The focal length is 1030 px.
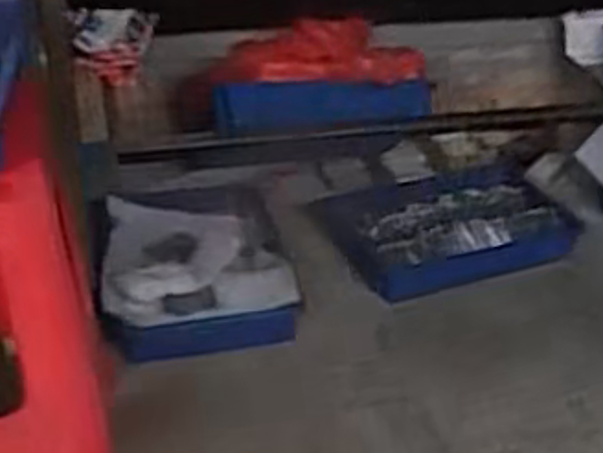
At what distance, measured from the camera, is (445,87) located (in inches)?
78.55

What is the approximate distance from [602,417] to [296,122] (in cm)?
71.3

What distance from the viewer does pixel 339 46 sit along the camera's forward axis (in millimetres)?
1746

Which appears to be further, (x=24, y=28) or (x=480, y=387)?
(x=480, y=387)

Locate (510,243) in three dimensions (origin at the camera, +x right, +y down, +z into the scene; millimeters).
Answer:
(352, 29, 1697)

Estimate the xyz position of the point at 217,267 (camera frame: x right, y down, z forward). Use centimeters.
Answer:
(-12.2, 6.3, 159.0)

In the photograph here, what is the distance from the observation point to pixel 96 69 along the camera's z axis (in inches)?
55.46

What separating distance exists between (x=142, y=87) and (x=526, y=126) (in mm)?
762

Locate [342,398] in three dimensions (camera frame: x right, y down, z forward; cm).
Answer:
(6.1, 24.0, 144.0)

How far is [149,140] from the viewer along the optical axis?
6.042 feet

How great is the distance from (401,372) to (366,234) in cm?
28.3

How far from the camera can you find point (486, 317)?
1.630 m

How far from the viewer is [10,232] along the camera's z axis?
1.101 m

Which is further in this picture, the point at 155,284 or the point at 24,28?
the point at 155,284

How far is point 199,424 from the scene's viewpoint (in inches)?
56.05

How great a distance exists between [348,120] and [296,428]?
0.622m

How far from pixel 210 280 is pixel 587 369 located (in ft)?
1.902

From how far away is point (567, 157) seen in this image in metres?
2.047

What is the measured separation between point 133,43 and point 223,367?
1.537 ft

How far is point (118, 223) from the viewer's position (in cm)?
171.6
